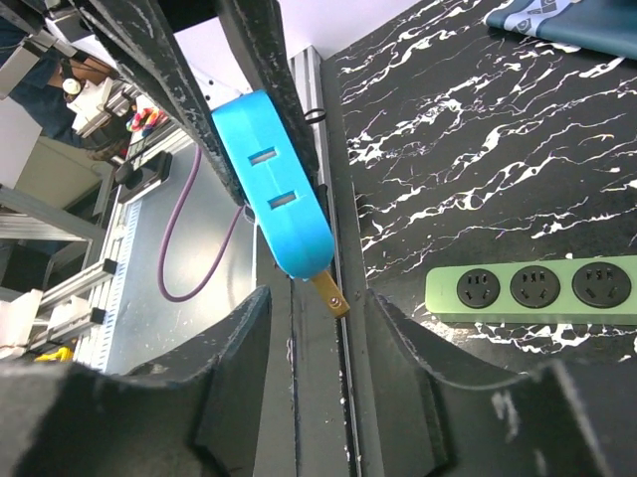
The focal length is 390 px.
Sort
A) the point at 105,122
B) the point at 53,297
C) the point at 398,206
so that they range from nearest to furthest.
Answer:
the point at 398,206, the point at 53,297, the point at 105,122

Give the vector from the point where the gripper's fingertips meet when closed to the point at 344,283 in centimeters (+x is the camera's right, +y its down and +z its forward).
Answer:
(2.8, 2.9, 31.4)

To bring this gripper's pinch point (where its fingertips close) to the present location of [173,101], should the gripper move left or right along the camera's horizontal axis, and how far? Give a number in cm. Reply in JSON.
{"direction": "left", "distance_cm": 3.9}

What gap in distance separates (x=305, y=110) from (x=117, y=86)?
3.143 feet

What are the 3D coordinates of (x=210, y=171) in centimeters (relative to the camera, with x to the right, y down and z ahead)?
(-21.1, -13.5, 73.4)

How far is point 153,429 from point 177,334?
1.926 ft

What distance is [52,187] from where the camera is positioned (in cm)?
292.5

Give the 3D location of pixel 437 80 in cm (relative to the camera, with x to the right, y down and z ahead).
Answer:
(15.2, -21.4, 51.3)

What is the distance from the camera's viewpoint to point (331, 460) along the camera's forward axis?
0.378m

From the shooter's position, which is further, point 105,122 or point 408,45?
point 105,122

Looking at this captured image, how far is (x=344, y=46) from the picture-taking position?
0.714 metres

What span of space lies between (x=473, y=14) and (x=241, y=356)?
1.969 ft

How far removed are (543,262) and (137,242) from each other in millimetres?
725

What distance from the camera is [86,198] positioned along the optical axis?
10.223 ft

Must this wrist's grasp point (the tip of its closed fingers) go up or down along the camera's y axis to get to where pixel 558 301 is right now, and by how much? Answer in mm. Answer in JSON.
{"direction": "down", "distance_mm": 27}

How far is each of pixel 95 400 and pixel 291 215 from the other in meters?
0.069

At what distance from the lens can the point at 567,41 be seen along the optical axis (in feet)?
1.377

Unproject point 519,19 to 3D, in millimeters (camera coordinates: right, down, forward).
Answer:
(233, -265, 457)

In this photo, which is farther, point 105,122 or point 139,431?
point 105,122

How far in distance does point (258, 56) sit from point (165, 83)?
2.5 cm

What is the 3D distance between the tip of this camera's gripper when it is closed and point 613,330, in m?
0.277

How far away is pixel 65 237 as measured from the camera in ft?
7.691

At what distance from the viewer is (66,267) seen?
252.9 cm

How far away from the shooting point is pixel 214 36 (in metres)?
0.696

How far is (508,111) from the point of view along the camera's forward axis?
434mm

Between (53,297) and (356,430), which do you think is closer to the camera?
(356,430)

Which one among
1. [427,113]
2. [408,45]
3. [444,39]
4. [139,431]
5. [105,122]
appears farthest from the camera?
[105,122]
